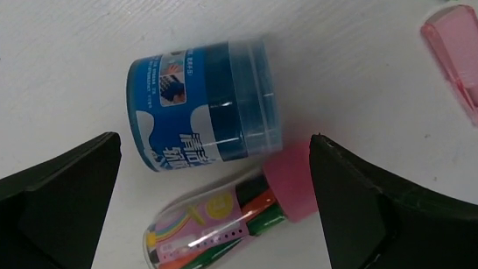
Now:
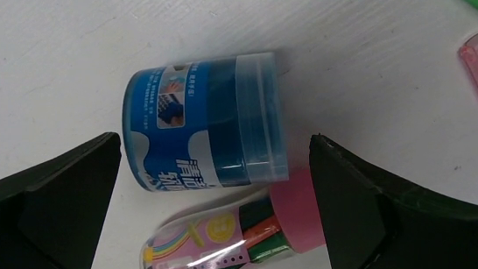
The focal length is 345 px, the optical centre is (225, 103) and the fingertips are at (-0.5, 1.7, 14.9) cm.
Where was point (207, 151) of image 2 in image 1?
[208, 124]
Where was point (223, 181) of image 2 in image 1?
[223, 155]
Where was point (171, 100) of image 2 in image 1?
[171, 80]
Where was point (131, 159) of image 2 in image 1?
[137, 136]
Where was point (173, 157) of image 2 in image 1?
[177, 132]
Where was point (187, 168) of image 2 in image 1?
[190, 142]
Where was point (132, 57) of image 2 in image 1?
[127, 50]
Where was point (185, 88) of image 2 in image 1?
[184, 69]
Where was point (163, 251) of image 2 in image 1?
[166, 234]
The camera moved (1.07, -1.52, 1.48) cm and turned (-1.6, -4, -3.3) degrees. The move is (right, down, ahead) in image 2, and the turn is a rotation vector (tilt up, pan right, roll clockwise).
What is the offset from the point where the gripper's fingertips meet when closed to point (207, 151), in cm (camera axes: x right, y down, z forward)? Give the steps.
Same point in image 1: (208, 124)
Lens distortion: small
Without the rotation = (208, 124) rotated by (1.6, 4, 3.3) degrees = (231, 114)
Disparity in y = 114 − 151 = -37 px
Pixels from centre = 114 − 103 = 11 px
Depth = (focal length × move down − pixels from centre × move ahead) / disparity = (345 × (-1.52) − 11 × 1.48) / (-37) = (-524.4 − 16.28) / (-37) = -540.68 / (-37) = 14.6 cm
Right of the camera = (x − centre x) × depth / focal length = (207 − 225) × 14.6 / 345 = -0.8 cm
Down from the camera = (y − centre y) × depth / focal length = (151 − 103) × 14.6 / 345 = 2.0 cm
Offset = (right, down, depth) − fingertips = (-0.8, 2.0, 14.6) − (-0.5, 1.7, 14.9) = (-0.3, 0.3, -0.3) cm
Would the fingertips close on that exact spot? yes
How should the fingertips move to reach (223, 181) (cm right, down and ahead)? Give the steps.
Same point in image 1: (223, 155)
Lens distortion: small
Without the rotation = (223, 155) rotated by (1.6, 4, 3.3) degrees = (244, 146)
Disparity in y = 146 − 181 = -35 px
Pixels from centre = 146 − 103 = 43 px
Depth = (focal length × move down − pixels from centre × move ahead) / disparity = (345 × (-1.52) − 43 × 1.48) / (-35) = (-524.4 − 63.64) / (-35) = -588.04 / (-35) = 16.8 cm
Right of the camera = (x − centre x) × depth / focal length = (223 − 225) × 16.8 / 345 = -0.1 cm
Down from the camera = (y − centre y) × depth / focal length = (181 − 103) × 16.8 / 345 = 3.8 cm
Offset = (right, down, depth) − fingertips = (-0.1, 3.8, 16.8) − (-0.5, 1.7, 14.9) = (0.4, 2.1, 1.9) cm
Would the fingertips close on that exact spot? no
